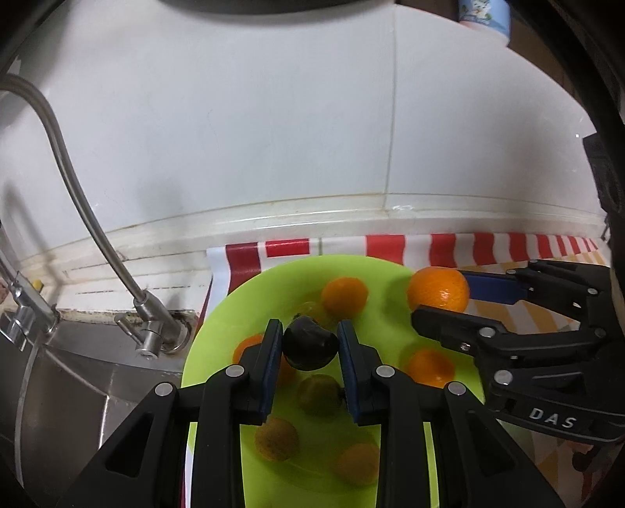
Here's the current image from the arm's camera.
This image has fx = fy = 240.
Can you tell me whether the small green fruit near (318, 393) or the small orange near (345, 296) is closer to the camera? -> small green fruit
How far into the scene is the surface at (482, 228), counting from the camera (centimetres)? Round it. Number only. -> 23
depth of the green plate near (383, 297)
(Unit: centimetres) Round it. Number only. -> 19
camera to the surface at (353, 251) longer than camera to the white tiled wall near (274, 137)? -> yes
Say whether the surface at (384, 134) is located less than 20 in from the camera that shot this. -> yes
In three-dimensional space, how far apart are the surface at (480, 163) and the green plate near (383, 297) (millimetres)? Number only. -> 182
